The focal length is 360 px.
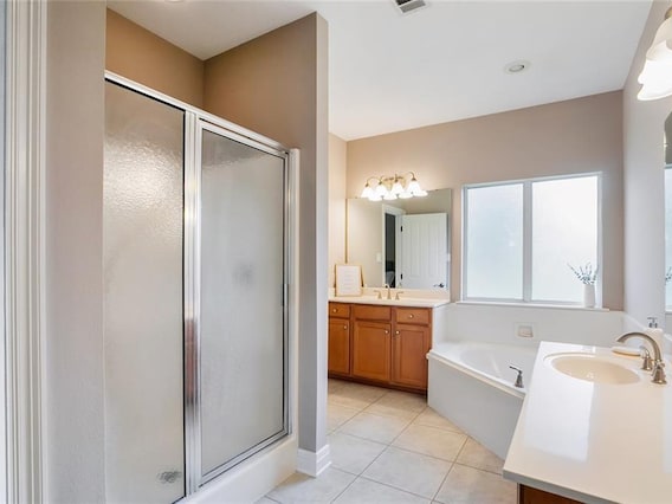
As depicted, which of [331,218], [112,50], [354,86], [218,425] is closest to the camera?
[218,425]

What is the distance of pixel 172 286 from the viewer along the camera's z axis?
1.55 metres

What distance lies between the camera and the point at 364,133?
4.22m

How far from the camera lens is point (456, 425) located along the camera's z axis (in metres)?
2.82

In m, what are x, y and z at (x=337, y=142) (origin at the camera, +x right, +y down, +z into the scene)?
(0.02, -1.30, 4.32)

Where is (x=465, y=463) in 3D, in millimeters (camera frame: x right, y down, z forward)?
(803, 1315, 2288)

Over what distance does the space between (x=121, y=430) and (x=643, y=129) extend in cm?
332

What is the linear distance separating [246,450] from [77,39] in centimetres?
191

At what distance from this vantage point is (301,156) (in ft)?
7.43

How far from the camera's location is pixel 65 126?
3.37 ft

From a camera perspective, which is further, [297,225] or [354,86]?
[354,86]

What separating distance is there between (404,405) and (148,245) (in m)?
2.62

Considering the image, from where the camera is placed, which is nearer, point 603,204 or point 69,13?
point 69,13

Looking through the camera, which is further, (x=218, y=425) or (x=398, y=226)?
(x=398, y=226)

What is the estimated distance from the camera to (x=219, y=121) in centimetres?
178

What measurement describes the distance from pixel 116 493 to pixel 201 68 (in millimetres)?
2773

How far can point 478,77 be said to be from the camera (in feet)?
9.72

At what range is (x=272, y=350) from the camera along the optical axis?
2.13 metres

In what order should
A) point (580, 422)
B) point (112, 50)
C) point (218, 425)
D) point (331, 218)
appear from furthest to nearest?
point (331, 218) → point (112, 50) → point (218, 425) → point (580, 422)

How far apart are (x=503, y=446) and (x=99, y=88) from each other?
280 cm

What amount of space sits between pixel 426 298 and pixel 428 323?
0.64 meters

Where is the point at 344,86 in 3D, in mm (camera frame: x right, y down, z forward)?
(72, -1421, 3130)

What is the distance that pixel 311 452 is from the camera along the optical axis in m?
2.17
